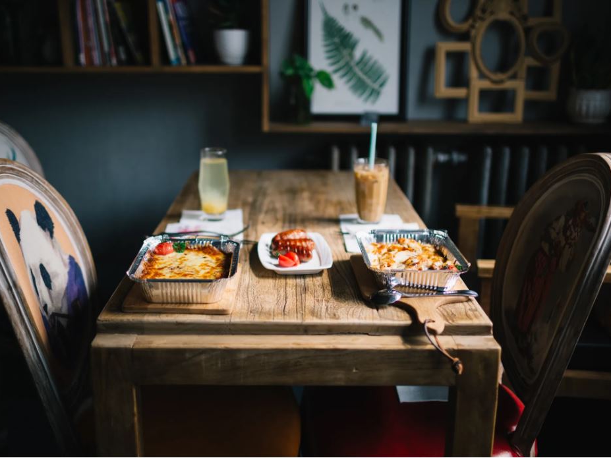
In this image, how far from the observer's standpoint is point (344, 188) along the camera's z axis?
214 cm

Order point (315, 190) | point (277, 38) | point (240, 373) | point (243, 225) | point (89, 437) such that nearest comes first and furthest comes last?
1. point (240, 373)
2. point (89, 437)
3. point (243, 225)
4. point (315, 190)
5. point (277, 38)

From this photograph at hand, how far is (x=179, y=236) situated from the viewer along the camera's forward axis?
135cm

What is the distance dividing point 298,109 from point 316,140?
26 centimetres

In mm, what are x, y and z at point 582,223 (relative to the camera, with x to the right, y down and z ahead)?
(508, -10, 1140)

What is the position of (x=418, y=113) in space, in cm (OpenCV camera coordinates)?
(52, -53, 284)

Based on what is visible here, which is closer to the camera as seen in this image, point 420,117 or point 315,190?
point 315,190

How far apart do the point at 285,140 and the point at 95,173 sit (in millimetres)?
911

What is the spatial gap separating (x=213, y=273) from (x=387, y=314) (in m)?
0.32

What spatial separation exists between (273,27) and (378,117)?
0.61 meters

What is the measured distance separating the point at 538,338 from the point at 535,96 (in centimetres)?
183

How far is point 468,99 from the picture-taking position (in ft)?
8.95

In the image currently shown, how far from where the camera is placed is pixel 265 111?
258 centimetres

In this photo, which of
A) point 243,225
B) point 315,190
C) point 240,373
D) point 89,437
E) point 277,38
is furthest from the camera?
point 277,38

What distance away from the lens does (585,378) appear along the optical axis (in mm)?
1571

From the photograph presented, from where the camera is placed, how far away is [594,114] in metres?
2.66

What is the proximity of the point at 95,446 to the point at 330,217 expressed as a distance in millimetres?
856

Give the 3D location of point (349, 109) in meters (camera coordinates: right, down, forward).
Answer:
(0.20, -0.54, 2.79)

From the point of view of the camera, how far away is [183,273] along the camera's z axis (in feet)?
3.66

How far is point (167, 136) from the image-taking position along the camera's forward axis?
2851 millimetres

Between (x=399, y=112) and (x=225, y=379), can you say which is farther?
(x=399, y=112)

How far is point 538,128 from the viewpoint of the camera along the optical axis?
265 cm

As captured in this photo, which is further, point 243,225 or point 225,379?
point 243,225
